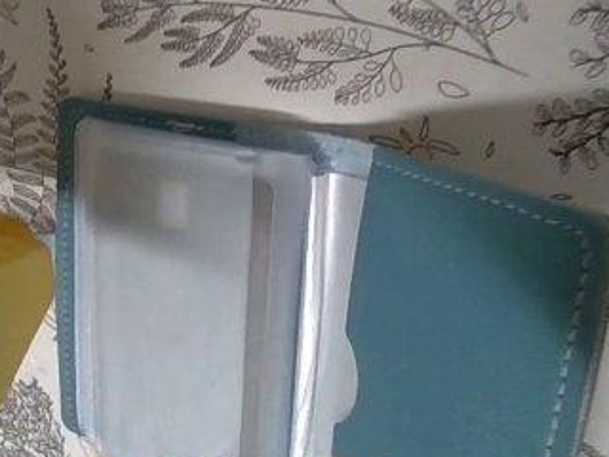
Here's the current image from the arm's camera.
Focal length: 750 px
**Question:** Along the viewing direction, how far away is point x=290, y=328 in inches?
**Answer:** ~6.9 inches

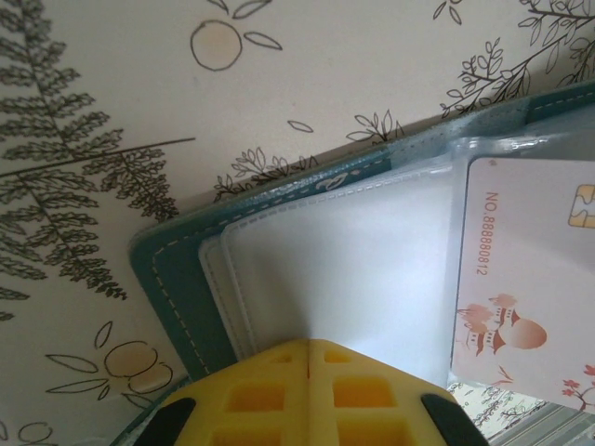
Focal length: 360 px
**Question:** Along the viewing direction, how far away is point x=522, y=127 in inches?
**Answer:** ~3.7 inches

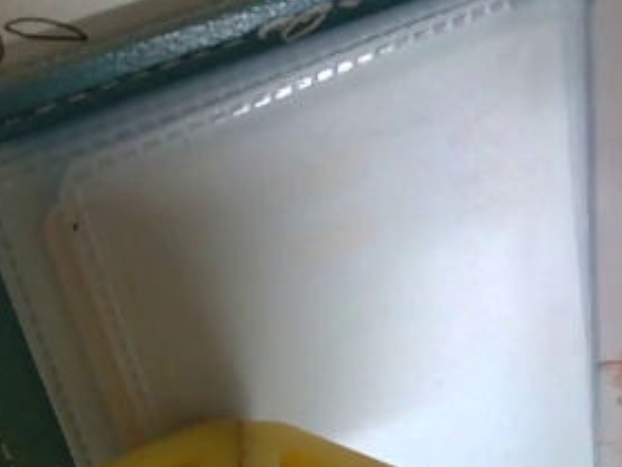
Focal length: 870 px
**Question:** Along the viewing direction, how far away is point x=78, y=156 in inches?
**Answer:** ~2.9 inches

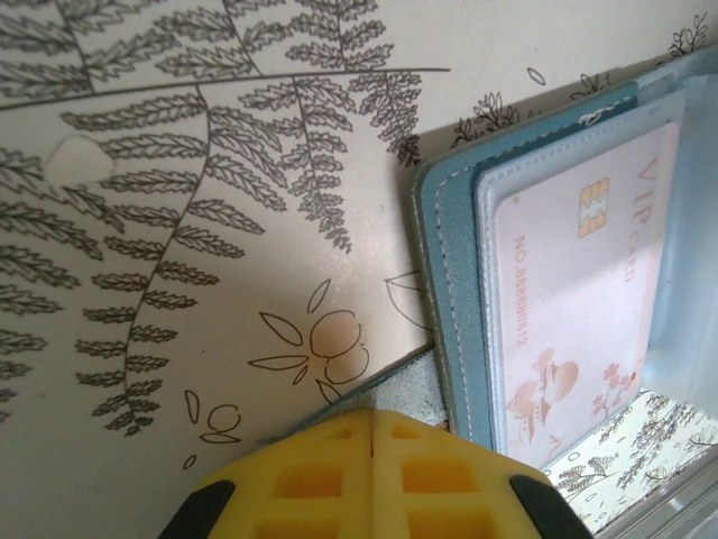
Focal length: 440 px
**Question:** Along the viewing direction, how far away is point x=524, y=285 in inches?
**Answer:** ~3.6 inches

